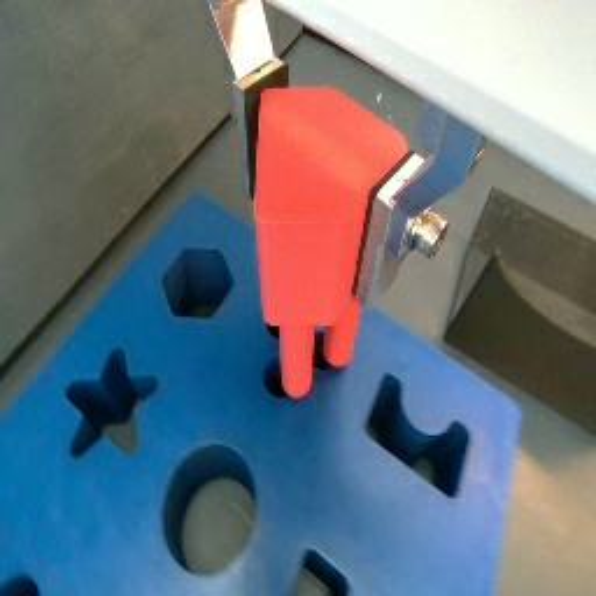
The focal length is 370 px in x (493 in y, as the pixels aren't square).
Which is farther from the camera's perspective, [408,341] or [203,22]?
[203,22]

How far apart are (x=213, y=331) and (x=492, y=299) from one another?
0.176 m

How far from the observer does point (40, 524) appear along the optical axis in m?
0.160

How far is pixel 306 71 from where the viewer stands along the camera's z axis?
418 millimetres

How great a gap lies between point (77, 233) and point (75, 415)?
0.130 m

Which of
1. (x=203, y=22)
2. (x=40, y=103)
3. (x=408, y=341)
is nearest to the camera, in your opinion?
(x=408, y=341)

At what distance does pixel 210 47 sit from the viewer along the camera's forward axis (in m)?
0.356

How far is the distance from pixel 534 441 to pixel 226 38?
262 mm

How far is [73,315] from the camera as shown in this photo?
10.37 inches

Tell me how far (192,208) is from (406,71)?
0.646 ft

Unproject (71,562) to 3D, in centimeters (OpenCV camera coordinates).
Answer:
(-9.4, 8.4, 15.4)

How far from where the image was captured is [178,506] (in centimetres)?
19.0

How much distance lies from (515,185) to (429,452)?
0.838 feet

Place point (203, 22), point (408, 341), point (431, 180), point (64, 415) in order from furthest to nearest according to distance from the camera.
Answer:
point (203, 22), point (408, 341), point (64, 415), point (431, 180)

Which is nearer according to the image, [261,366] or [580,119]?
[580,119]

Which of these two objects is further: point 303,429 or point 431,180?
point 303,429

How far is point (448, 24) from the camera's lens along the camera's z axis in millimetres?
70

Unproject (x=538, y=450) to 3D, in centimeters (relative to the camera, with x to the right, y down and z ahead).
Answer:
(16.7, 7.6, 24.2)

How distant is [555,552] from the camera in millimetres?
215

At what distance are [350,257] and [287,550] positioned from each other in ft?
0.341

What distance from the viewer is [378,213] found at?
0.373 feet

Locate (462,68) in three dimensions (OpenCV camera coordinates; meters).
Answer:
(0.032, -0.032, 0.067)

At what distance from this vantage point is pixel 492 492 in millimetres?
178
